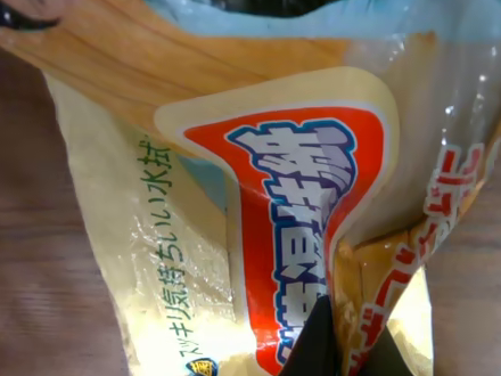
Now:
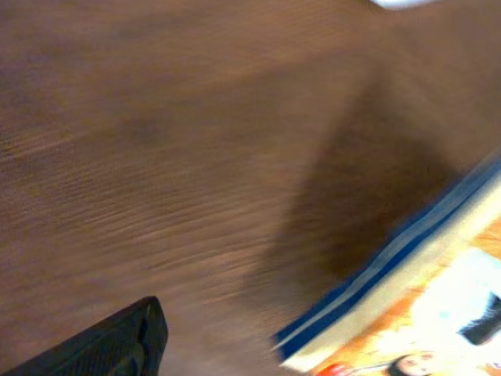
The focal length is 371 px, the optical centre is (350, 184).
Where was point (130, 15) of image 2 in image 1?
out of view
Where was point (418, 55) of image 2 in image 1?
out of view
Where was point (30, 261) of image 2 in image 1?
out of view
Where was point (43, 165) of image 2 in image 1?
out of view
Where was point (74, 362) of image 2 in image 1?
on the gripper
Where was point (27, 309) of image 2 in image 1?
out of view
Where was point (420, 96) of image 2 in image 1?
out of view
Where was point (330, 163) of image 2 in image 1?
out of view
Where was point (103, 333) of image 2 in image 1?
on the gripper
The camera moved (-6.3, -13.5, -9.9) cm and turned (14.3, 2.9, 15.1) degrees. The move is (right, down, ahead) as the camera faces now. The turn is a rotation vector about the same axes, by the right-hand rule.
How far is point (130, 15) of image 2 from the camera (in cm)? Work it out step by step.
Match in image 1: out of view, so can't triangulate
Depth by eye ~ 18.7 cm
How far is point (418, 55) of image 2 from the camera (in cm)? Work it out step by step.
Match in image 1: out of view, so can't triangulate
Depth by eye ~ 18.6 cm
